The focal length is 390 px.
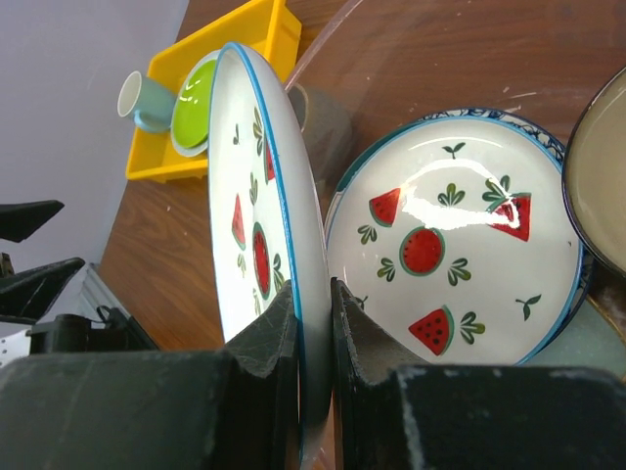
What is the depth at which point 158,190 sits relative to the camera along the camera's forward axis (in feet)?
2.463

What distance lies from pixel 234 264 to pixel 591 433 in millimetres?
249

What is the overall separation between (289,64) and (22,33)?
1.715 ft

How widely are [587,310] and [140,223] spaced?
2.488 ft

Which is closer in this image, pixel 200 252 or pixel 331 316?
pixel 331 316

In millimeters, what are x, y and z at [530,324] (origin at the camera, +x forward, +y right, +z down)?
(237, 130, 52)

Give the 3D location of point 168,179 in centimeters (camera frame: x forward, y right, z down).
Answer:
(71.0, -28.2, -11.4)

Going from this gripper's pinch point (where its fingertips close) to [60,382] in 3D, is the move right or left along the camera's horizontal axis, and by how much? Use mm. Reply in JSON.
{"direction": "left", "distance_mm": 21}

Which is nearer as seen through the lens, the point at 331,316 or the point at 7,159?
the point at 331,316

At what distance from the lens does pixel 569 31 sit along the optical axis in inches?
12.68

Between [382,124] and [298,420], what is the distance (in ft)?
1.241

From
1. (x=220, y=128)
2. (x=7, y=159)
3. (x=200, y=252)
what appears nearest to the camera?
(x=220, y=128)

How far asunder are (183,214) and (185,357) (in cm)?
68.1

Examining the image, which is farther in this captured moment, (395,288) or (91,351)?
(91,351)

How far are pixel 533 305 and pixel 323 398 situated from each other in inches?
7.37

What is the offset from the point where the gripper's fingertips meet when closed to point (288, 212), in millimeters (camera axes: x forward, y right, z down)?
(-43, -8, -26)

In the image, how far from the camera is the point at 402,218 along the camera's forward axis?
32.4cm

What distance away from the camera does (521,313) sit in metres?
0.243

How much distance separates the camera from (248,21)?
56.8 centimetres

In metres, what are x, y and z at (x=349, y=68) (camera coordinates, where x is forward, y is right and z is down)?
(0.479, 0.036, -0.216)

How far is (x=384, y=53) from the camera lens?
0.448 meters

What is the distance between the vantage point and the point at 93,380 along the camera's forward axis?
0.107 feet

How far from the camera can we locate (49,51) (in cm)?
71.1

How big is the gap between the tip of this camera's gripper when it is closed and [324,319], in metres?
0.043

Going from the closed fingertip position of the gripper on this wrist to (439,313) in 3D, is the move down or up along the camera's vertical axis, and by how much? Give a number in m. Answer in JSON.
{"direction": "down", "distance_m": 0.036}

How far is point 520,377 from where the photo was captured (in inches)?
1.28

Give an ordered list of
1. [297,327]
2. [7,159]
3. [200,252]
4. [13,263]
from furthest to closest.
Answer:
[13,263], [7,159], [200,252], [297,327]
